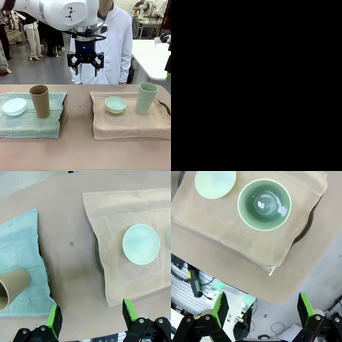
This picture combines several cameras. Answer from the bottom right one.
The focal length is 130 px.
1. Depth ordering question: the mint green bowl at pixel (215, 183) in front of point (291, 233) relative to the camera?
Yes
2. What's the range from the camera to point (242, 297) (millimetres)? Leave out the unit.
659
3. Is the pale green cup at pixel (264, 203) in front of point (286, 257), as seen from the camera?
Yes
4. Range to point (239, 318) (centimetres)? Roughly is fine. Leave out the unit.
66
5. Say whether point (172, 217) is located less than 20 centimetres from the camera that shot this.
No
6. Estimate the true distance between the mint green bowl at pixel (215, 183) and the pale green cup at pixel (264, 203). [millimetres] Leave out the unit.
148
